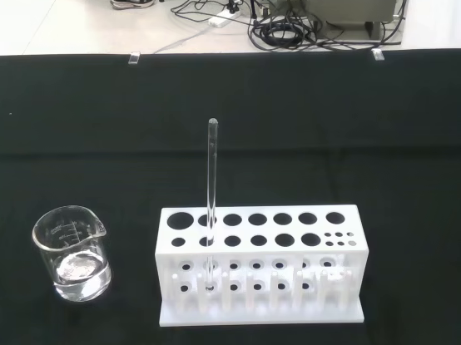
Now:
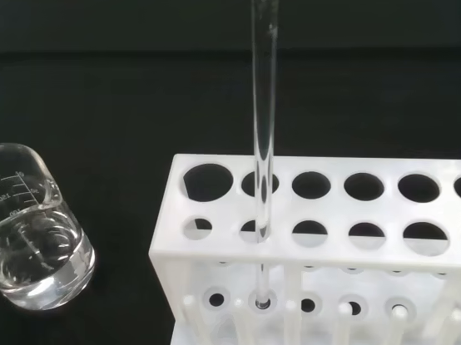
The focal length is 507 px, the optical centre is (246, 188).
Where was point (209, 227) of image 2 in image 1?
[183, 241]
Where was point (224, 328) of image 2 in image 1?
[189, 301]
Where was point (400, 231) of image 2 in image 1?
[274, 238]
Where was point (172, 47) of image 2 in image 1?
[142, 148]
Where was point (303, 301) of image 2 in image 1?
[231, 286]
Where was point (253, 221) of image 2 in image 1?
[205, 237]
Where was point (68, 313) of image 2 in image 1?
[97, 302]
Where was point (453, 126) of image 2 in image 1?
[311, 192]
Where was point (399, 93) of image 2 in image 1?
[282, 174]
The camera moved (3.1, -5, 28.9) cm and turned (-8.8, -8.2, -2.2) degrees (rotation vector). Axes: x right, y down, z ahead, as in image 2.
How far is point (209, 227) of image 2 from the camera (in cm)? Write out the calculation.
Same point in image 1: (183, 241)
Lens distortion: small
Corrected for the turn = (183, 241) rotated by (8.8, 8.2, 2.2) degrees = (256, 162)
Disparity in y = 162 - 227 = -65 px
Pixels from centre = 162 - 188 = -26 px
Depth = (focal length * move down - pixels from centre * move ahead) / disparity = (507 * (-5) - (-26) * 28.9) / (-65) = (-2535 - (-751.4)) / (-65) = -1783.6 / (-65) = 27.4 cm
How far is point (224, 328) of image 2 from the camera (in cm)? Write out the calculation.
Same point in image 1: (189, 301)
Lens distortion: small
Corrected for the turn = (189, 301) rotated by (8.8, 8.2, 2.2) degrees = (260, 220)
Disparity in y = 220 - 328 = -108 px
Pixels from centre = 220 - 188 = 32 px
Depth = (focal length * move down - pixels from centre * move ahead) / disparity = (507 * (-5) - 32 * 28.9) / (-108) = (-2535 - 924.8) / (-108) = -3459.8 / (-108) = 32.0 cm
